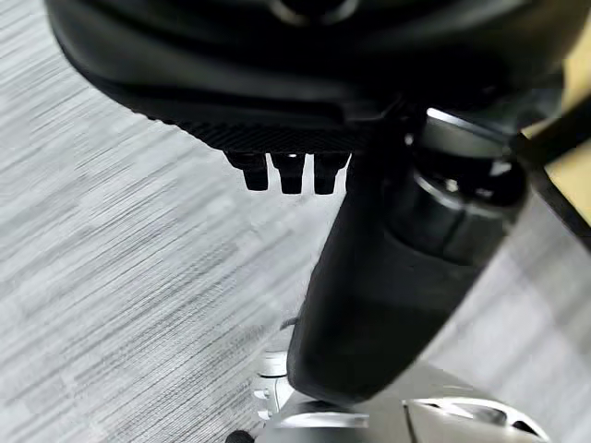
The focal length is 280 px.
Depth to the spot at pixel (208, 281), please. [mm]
663 mm

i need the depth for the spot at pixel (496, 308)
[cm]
65.0 cm

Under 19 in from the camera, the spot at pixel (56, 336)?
no

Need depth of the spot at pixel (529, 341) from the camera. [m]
0.633 m

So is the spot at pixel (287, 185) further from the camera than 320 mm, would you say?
no

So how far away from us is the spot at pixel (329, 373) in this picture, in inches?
3.1 in

